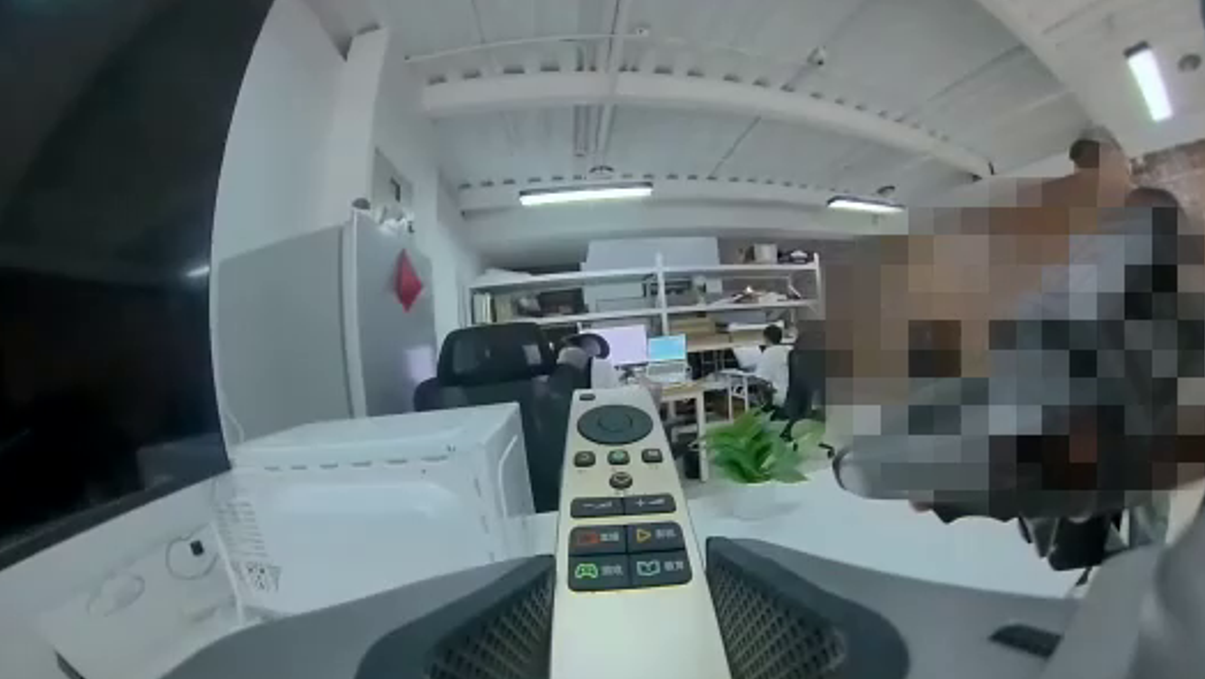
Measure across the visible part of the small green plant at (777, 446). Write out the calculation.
Actual span ≈ 19.7 cm
Edge pixels: (707, 446), (815, 446)
Apparent span = 815 - 707 = 108 px
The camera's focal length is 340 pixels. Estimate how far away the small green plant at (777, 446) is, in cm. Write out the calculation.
Depth = focal length · actual span / apparent span = 340 · 19.7 / 108 = 62.0 cm
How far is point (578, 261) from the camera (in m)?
4.420
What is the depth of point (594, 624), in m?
0.087
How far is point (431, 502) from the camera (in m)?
0.328
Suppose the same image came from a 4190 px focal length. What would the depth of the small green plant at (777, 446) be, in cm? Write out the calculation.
Depth = focal length · actual span / apparent span = 4190 · 19.7 / 108 = 764.3 cm
